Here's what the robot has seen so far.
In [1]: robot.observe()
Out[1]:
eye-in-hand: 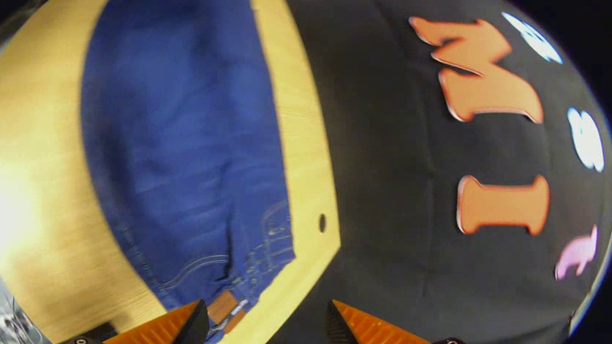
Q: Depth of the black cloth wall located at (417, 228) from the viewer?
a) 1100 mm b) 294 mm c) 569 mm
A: c
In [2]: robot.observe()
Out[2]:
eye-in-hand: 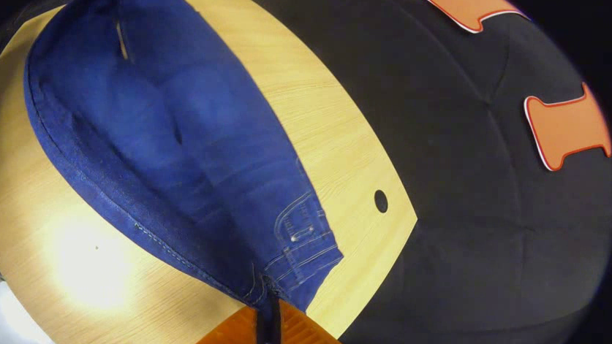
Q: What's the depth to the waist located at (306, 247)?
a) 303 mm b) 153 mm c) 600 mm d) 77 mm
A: a
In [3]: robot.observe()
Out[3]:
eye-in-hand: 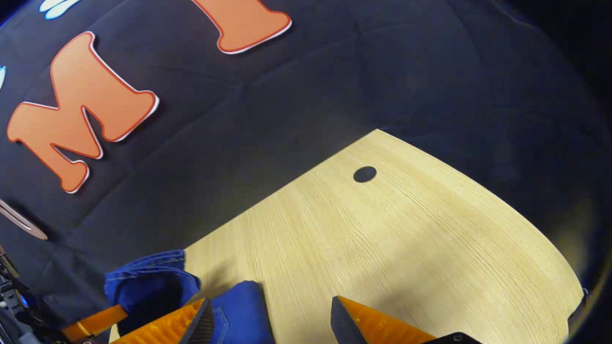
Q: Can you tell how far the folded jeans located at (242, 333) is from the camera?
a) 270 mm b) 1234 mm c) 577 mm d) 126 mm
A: a
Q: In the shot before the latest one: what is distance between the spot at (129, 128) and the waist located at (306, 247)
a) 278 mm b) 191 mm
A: a
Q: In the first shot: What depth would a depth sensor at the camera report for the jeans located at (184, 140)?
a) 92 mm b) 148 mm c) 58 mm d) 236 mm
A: d
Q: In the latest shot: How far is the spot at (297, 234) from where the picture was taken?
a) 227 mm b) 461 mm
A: b
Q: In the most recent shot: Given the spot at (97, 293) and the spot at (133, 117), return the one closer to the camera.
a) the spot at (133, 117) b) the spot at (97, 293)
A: a
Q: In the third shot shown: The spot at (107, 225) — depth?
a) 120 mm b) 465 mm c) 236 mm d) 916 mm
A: b
